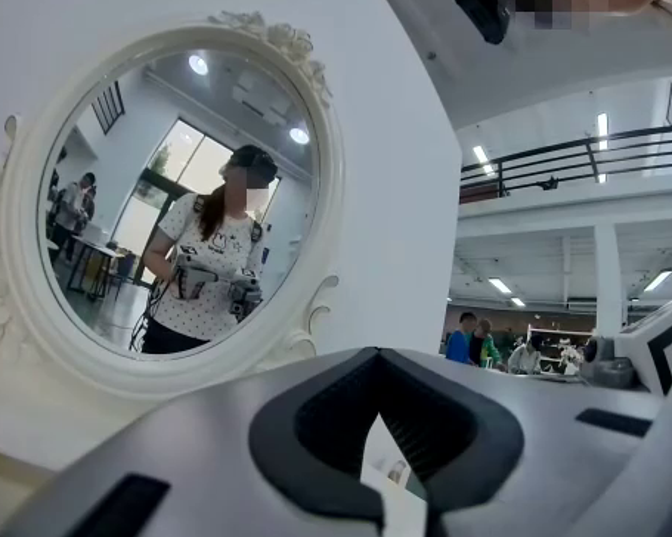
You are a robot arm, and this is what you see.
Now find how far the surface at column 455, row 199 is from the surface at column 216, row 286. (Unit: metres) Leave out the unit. 0.969
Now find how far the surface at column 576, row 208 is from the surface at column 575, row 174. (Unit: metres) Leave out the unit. 1.076
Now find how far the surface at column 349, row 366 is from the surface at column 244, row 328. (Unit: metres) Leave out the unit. 0.303
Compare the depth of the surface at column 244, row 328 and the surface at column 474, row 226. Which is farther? surface at column 474, row 226
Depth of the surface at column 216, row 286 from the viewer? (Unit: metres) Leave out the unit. 0.354
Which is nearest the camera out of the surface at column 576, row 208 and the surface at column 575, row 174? surface at column 576, row 208
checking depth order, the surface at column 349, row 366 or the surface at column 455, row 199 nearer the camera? surface at column 349, row 366
